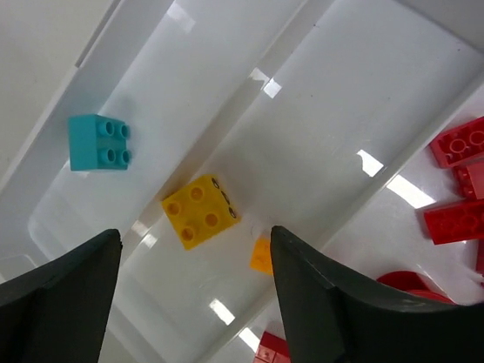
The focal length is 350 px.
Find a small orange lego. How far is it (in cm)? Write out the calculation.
Location: (200, 211)
Endpoints: (172, 225), (227, 195)
Size in pixels = √((227 − 172)² + (225 − 195)²) = 63 px
Physical size ≈ 3.5 cm
Distance from the camera = focal length × physical size / size in pixels = 350 × 3.5 / 63 = 19.4 cm
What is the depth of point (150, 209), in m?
0.219
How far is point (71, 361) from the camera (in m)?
0.096
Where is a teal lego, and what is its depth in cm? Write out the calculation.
Location: (97, 137)
Endpoints: (69, 142), (126, 141)
Size in pixels = √((126 − 69)² + (142 − 141)²) = 57 px
Physical size ≈ 3.4 cm
Distance from the camera = focal length × physical size / size in pixels = 350 × 3.4 / 57 = 20.9 cm
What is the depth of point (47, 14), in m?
0.249
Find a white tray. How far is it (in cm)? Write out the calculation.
Location: (305, 90)
Endpoints: (3, 187), (450, 187)
Size in pixels = 450 − 3 = 447 px
Physical size ≈ 24.8 cm
Distance from the camera = focal length × physical size / size in pixels = 350 × 24.8 / 447 = 19.4 cm
